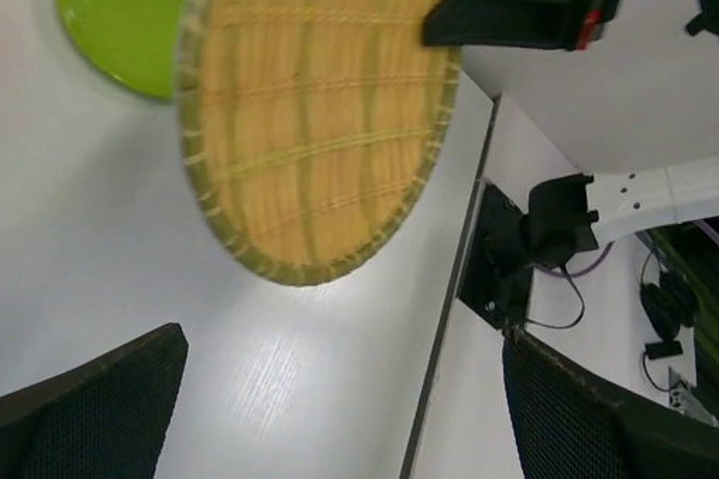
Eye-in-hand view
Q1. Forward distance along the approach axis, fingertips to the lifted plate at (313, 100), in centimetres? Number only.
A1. 12.4

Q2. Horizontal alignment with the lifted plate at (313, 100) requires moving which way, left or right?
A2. left

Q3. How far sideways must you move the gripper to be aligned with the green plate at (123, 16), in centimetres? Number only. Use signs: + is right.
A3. -20.2

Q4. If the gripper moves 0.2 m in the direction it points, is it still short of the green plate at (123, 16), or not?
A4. yes

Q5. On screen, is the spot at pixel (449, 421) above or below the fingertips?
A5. below

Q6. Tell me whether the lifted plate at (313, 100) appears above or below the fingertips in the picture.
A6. above

